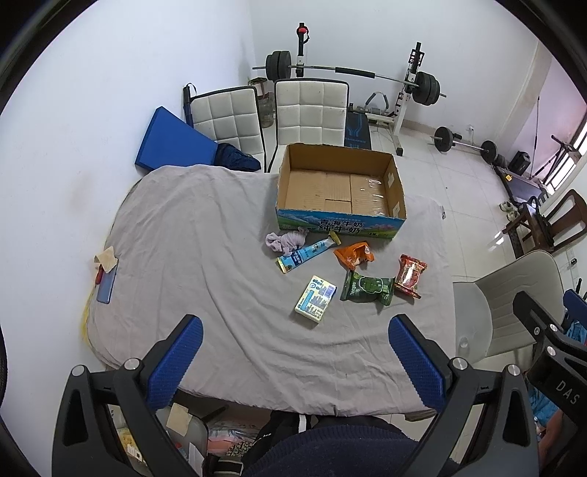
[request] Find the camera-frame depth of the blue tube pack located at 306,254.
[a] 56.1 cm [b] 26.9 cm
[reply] [a] 56.1 cm
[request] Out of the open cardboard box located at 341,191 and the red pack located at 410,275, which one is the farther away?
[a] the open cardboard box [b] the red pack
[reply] [a] the open cardboard box
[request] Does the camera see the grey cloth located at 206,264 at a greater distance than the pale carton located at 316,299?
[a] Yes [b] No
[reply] [a] Yes
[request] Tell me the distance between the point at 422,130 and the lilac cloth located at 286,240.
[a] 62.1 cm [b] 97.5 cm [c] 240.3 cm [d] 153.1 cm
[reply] [c] 240.3 cm
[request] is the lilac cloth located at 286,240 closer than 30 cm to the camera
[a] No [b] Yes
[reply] [a] No
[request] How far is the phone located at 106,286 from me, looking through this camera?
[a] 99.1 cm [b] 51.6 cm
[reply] [b] 51.6 cm
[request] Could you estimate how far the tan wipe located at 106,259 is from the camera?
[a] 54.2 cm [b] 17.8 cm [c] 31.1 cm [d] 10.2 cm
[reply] [a] 54.2 cm
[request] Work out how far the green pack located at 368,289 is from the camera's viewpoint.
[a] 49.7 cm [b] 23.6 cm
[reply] [a] 49.7 cm
